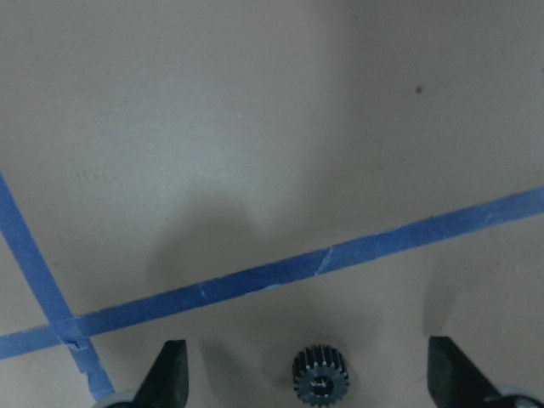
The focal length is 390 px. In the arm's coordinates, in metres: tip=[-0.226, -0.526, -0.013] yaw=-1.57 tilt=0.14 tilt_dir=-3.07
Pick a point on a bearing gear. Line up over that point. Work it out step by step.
Bearing gear: pixel (320, 373)
Spot straight below the gripper: (304, 346)
Error right in the picture ≈ 0.005 m
Error up in the picture ≈ -0.005 m
Picture right, in the arm's axes = (cos(yaw), sin(yaw)) = (cos(-1.57), sin(-1.57)) = (0.001, -1.000)
Picture up, in the arm's axes = (-sin(yaw), cos(yaw)) = (1.000, 0.001)
Move = error right × picture right + error up × picture up = 0.005 × (0.001, -1.000) + (-0.005) × (1.000, 0.001) = (-0.005, -0.005) m
Goal = tip + move = (-0.226, -0.526) + (-0.005, -0.005) = (-0.231, -0.531) m
Distance to move = √((-0.005)² + (-0.005)²) = 0.007 m
Lined up before moving (within 0.02 m)? 0.007 < 0.02, so yes
